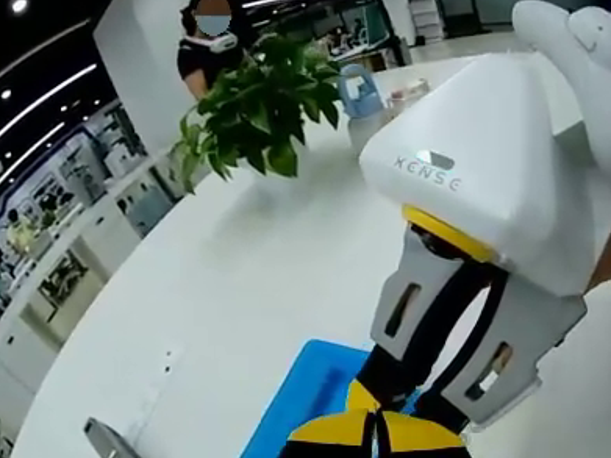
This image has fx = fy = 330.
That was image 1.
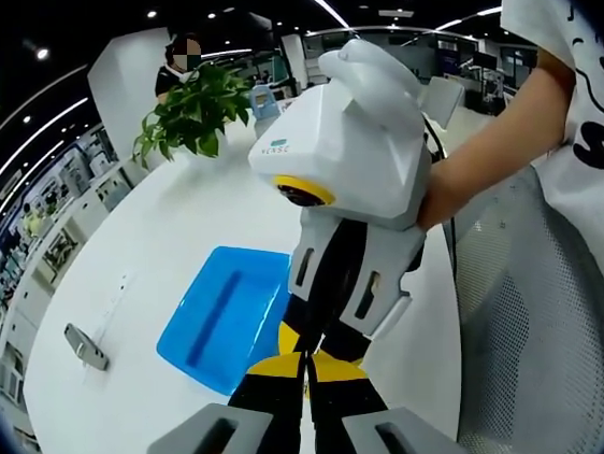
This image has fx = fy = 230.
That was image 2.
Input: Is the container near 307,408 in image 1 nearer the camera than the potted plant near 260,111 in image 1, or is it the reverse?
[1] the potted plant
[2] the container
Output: 2
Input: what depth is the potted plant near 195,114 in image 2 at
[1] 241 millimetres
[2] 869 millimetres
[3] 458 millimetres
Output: 3
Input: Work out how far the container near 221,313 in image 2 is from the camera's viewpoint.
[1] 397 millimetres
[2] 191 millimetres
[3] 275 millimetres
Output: 3
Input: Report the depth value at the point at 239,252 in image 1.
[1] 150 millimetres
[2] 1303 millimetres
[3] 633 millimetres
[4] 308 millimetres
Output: 3
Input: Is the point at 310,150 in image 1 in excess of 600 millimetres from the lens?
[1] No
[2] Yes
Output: 2
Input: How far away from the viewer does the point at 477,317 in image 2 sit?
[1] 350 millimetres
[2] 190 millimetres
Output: 2
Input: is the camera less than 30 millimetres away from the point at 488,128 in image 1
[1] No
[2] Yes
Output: 1
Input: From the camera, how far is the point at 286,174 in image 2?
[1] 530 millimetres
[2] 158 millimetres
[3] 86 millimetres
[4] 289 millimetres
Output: 3
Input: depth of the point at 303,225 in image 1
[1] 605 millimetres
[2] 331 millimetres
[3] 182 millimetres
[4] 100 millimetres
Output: 1
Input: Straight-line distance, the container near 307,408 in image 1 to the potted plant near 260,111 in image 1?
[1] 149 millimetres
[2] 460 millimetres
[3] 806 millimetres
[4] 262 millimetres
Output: 2
